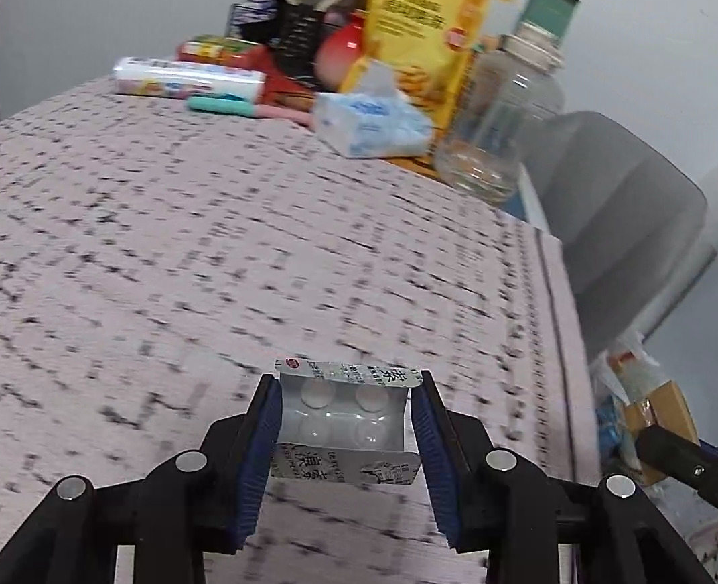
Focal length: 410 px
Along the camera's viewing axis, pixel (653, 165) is 63.1 cm out.
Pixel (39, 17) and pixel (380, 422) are 163.7 cm apart.
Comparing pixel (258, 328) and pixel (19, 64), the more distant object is pixel (19, 64).
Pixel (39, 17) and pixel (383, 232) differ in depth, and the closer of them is pixel (383, 232).
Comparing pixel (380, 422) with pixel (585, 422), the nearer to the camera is pixel (380, 422).
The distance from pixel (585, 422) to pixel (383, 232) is 24.3 cm.
